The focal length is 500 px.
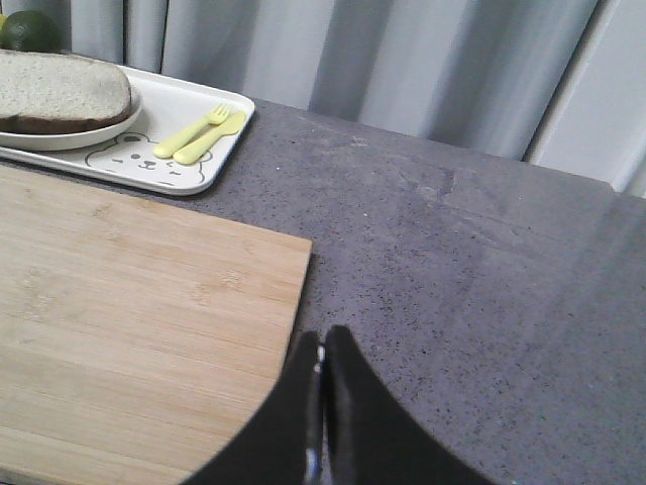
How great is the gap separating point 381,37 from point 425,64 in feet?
0.229

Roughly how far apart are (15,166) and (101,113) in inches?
3.55

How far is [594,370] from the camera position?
15.41 inches

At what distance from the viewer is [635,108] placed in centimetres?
65.0

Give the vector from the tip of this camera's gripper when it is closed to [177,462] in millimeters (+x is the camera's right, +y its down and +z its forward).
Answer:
(-75, 85, 137)

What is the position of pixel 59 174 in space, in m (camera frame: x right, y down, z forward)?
(-0.240, -0.052, 0.461)

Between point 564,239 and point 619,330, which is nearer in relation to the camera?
point 619,330

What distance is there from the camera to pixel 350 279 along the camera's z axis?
1.383ft

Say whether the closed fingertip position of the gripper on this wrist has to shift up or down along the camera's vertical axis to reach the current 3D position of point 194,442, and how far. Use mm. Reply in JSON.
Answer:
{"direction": "down", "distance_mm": 79}

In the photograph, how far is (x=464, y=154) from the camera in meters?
0.700

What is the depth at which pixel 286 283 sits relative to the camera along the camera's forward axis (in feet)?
1.235

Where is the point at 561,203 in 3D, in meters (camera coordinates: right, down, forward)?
(0.304, -0.034, 0.629)

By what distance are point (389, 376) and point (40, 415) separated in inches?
8.29

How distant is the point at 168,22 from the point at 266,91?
161 millimetres

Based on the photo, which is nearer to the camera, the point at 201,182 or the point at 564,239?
the point at 201,182

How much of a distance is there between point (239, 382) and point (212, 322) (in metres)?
0.050

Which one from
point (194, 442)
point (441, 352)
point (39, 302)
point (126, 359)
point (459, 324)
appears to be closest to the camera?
point (194, 442)

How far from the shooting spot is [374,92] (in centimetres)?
71.1

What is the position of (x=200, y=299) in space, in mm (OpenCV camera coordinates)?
(-83, 48, 346)

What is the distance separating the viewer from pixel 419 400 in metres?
0.333

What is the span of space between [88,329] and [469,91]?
1.887 ft

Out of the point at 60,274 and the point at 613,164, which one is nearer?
the point at 60,274

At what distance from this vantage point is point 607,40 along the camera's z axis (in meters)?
0.614

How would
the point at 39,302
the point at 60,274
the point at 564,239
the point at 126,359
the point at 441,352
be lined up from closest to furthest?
the point at 126,359, the point at 39,302, the point at 60,274, the point at 441,352, the point at 564,239

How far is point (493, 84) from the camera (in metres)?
0.679

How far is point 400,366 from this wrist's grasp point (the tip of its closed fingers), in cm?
25.2

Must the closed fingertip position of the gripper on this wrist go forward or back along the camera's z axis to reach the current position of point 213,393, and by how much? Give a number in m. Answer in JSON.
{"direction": "forward", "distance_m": 0.171}
